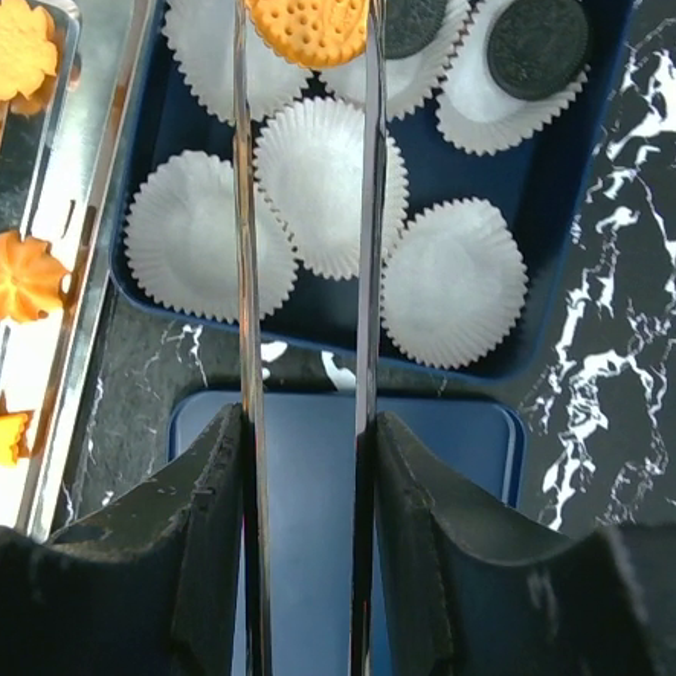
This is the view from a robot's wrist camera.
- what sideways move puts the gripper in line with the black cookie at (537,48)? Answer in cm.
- 10.1 cm right
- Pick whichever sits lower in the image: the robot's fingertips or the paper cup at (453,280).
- the robot's fingertips
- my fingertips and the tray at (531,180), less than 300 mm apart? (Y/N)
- Y
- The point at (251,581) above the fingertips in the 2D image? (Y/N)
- N
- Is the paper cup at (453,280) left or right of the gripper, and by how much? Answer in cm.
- 7.0 cm right
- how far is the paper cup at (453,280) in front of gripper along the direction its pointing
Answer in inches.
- 5.4 in
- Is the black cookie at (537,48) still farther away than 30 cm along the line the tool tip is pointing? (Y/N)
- N
